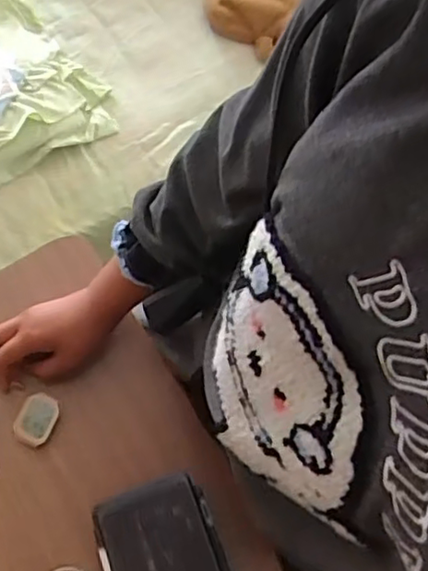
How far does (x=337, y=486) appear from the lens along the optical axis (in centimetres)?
30.6

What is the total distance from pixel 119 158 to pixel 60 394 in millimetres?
574

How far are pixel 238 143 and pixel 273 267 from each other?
0.511 ft

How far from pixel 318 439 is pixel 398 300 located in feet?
0.277

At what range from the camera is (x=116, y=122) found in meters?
1.125

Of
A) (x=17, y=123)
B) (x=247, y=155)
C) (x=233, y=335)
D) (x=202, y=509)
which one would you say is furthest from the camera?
(x=17, y=123)

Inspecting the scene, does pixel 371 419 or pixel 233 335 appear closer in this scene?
pixel 371 419

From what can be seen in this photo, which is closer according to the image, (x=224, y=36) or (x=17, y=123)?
(x=17, y=123)

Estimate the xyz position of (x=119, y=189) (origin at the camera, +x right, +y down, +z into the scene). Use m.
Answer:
(-0.163, -0.166, 1.083)

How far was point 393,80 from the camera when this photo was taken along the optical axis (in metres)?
0.251

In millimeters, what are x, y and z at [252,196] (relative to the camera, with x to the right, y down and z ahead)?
(26, -61, 440)

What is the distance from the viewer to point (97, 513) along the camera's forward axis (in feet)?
1.964

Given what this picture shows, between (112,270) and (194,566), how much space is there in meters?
0.265

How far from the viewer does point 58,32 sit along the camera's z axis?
3.921 ft

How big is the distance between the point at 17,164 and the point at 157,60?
13.89 inches

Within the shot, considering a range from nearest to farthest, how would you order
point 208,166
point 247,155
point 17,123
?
point 247,155 → point 208,166 → point 17,123

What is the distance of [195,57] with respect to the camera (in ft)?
3.921

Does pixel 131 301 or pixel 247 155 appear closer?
pixel 247 155

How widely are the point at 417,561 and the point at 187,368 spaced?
35.3 centimetres

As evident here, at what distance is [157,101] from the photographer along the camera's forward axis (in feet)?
3.817

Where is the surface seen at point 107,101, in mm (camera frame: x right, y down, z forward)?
(-197, -342, 1142)

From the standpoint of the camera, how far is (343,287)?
0.908ft

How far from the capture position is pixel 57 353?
0.618m
